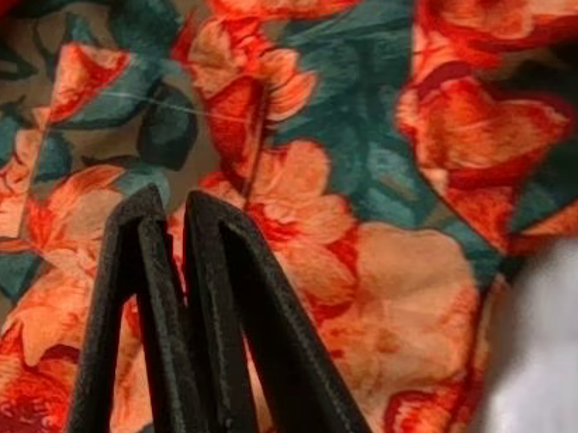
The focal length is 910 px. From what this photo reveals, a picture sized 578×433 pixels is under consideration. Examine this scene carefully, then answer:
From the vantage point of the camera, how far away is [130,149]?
15.40 inches

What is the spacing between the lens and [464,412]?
1.185ft

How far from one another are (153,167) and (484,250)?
13.7 cm

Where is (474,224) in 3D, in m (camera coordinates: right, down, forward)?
(0.067, 0.003, 0.360)

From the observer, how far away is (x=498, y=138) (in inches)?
14.22

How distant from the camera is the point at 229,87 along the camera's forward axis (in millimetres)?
389

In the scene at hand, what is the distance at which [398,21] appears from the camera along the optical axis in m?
0.38

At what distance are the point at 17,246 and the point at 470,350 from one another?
0.19 meters

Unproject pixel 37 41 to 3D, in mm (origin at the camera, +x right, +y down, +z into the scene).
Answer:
(-114, -79, 400)

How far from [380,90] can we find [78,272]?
0.14m

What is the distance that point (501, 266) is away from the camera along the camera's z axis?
35.7cm

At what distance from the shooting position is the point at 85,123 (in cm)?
39.4

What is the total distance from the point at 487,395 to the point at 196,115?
0.16 meters

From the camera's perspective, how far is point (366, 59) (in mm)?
382

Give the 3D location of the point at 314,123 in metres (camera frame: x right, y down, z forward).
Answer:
(0.008, -0.039, 0.388)

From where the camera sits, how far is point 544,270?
366 mm

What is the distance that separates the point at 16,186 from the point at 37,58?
0.193 feet
